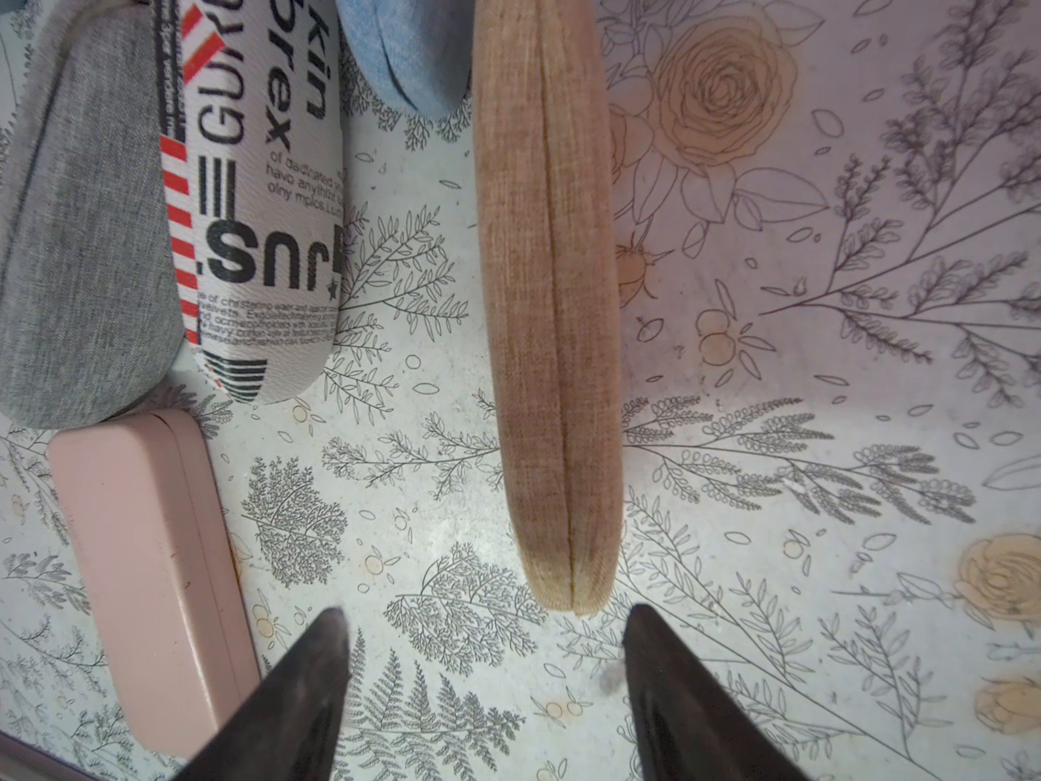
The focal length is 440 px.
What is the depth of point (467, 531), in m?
0.180
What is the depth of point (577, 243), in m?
0.092
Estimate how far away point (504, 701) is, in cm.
19.1
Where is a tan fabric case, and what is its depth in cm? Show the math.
Location: (550, 340)
Opposite edges: (486, 310), (619, 303)
Apparent size = √((619 - 486)² + (310 - 303)²) = 133 px
Actual size ≈ 2.9 cm
Depth = focal length × actual size / apparent size = 440 × 2.9 / 133 = 9.6 cm
